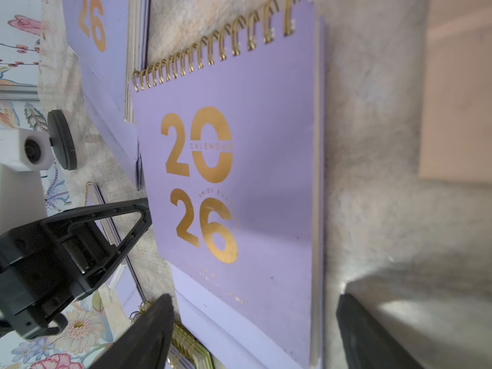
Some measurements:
What planar move lines the claw up with the lavender calendar at [229, 123], no forward motion? I need it in centimeters. Leave out the unit. Positive means right and up.
=> -1.5, 6.6
At what distance from the camera does the lavender calendar at [229, 123] appear? I need it in centimeters. Leave out the unit.
=> 10.4
